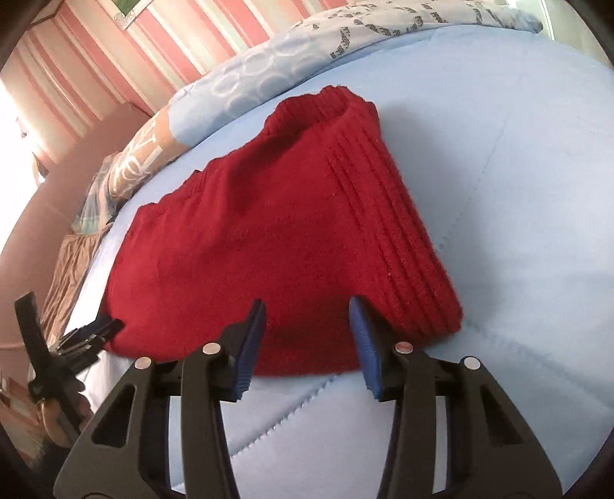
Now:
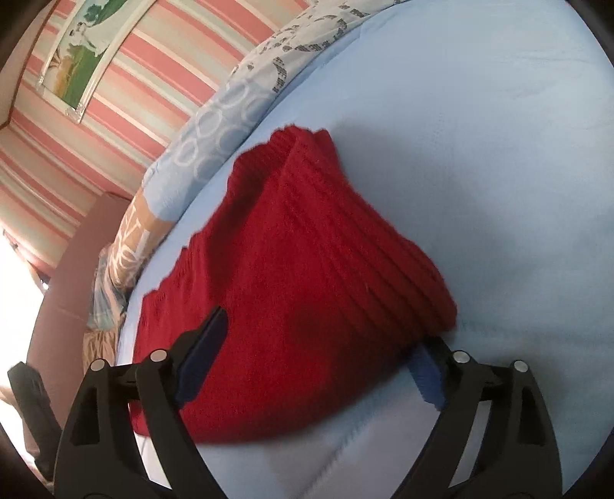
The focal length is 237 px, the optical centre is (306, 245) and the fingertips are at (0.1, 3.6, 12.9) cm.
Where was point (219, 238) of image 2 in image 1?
[244, 170]
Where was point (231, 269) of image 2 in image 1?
[249, 202]
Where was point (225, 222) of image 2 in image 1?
[254, 156]
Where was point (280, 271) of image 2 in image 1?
[304, 225]
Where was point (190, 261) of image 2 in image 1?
[202, 184]
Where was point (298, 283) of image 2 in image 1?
[321, 243]
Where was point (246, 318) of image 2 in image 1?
[255, 253]
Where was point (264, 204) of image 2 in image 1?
[300, 152]
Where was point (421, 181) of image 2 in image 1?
[450, 184]
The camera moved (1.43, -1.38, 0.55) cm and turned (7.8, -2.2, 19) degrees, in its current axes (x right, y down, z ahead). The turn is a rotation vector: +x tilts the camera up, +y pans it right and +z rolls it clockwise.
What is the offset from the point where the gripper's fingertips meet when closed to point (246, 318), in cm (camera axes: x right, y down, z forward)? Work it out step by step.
Match in image 1: (255, 253)
Lens distortion: too large to triangulate
Depth by eye ≈ 14.6 cm
Right of the camera ≈ -3.9 cm
Down from the camera ≈ 4.8 cm
From the fingertips = (right, down, depth) − fingertips = (-3.9, 4.8, 14.6) − (0.1, 3.6, 12.9) = (-4.0, 1.2, 1.7) cm
Between the fingers? maybe
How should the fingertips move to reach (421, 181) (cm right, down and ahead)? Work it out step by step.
Match in image 1: (450, 184)
Lens distortion: too large to triangulate
Depth by eye ≈ 13.2 cm
Right of the camera ≈ 7.1 cm
Down from the camera ≈ -4.0 cm
From the fingertips = (right, down, depth) − fingertips = (7.1, -4.0, 13.2) − (0.1, 3.6, 12.9) = (7.0, -7.6, 0.3) cm
Between the fingers? no
